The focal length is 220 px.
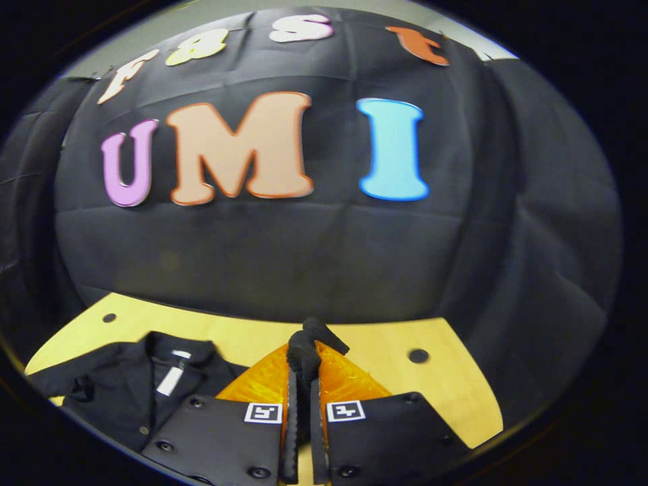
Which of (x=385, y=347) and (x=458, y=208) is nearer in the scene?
(x=385, y=347)

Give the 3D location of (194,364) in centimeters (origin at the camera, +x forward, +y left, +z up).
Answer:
(28.6, 22.4, -24.1)

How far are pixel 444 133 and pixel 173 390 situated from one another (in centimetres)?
91.0

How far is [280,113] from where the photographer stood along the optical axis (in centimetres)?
46.4

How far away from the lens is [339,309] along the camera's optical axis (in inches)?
23.33

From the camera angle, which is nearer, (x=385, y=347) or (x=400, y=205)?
(x=385, y=347)

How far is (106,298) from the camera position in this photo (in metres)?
0.455

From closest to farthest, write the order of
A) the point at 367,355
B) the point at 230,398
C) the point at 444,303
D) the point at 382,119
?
the point at 230,398 → the point at 367,355 → the point at 382,119 → the point at 444,303

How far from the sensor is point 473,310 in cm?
66.9

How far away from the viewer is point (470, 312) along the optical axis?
2.199 ft

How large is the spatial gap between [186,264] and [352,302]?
1.581ft

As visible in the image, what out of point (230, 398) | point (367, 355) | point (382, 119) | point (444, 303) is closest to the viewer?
point (230, 398)

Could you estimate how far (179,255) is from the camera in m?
0.532

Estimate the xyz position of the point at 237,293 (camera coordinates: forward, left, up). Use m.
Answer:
(0.568, 0.236, -0.155)

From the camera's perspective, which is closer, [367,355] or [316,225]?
[367,355]

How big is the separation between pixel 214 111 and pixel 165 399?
722mm

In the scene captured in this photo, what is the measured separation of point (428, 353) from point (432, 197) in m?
0.439

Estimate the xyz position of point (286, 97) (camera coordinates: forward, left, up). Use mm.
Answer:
(455, 78, 430)

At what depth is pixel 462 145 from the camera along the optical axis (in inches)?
20.20

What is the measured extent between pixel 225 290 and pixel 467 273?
754mm

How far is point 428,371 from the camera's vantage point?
13.65 inches

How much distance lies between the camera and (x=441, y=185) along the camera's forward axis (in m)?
0.539

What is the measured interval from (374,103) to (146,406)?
0.860 meters
